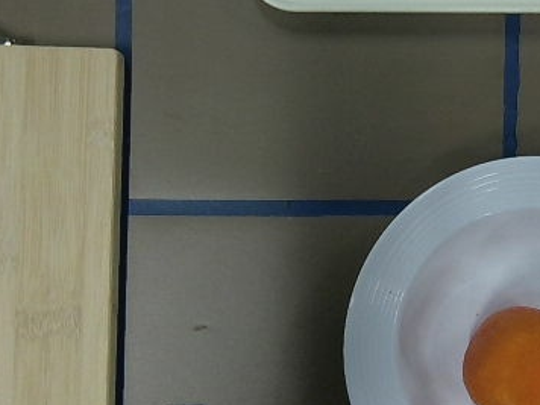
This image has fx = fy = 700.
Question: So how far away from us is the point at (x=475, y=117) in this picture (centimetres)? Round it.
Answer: Around 45 cm

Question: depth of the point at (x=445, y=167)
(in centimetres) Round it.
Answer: Around 45 cm

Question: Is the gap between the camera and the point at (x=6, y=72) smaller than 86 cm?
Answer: Yes

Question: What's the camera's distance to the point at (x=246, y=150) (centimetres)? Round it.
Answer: Around 46 cm

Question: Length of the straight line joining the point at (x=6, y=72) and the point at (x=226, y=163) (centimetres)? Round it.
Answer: Around 15 cm

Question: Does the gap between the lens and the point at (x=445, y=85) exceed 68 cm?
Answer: No

